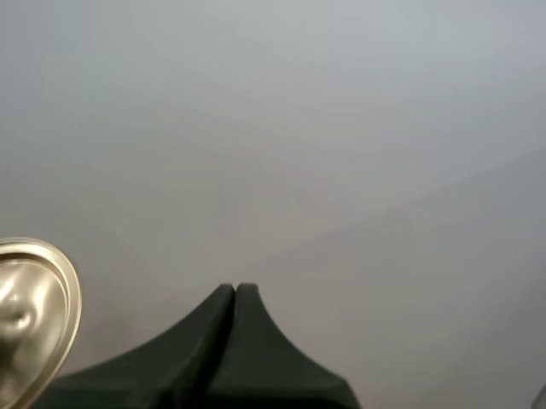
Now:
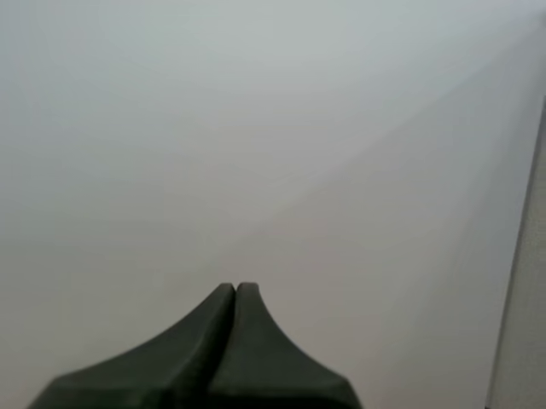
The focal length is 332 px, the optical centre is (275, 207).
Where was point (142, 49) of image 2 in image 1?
[215, 37]
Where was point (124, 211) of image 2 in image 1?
[173, 207]
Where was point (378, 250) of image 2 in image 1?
[425, 293]
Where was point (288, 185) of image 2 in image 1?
[345, 211]
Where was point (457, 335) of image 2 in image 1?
[486, 390]
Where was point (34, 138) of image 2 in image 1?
[94, 119]
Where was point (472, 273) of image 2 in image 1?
[523, 336]
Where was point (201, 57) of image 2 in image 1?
[279, 55]
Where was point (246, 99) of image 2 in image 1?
[320, 111]
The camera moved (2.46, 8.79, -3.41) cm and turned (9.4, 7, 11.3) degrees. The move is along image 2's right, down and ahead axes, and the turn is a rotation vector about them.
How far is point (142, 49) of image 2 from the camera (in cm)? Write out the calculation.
Match in image 1: (215, 37)
Lens distortion: small
Without the rotation = (215, 37) rotated by (-9.4, -7, -11.3) degrees = (151, 114)
Parallax in y = 114 - 49 = 65 px
Pixels from centre = 114 - 207 = -93 px
Depth = (focal length * move down - pixels from centre * move ahead) / parallax = (332 * 8.79 - (-93) * (-3.41)) / 65 = (2918.28 - 317.13) / 65 = 2601.15 / 65 = 40.0 cm
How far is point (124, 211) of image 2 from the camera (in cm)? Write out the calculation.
Match in image 1: (173, 207)
Lens distortion: small
Without the rotation = (173, 207) rotated by (-9.4, -7, -11.3) degrees = (132, 289)
Parallax in y = 289 - 211 = 78 px
Pixels from centre = 289 - 207 = 82 px
Depth = (focal length * move down - pixels from centre * move ahead) / parallax = (332 * 8.79 - 82 * (-3.41)) / 78 = (2918.28 - (-279.62)) / 78 = 3197.9 / 78 = 41.0 cm
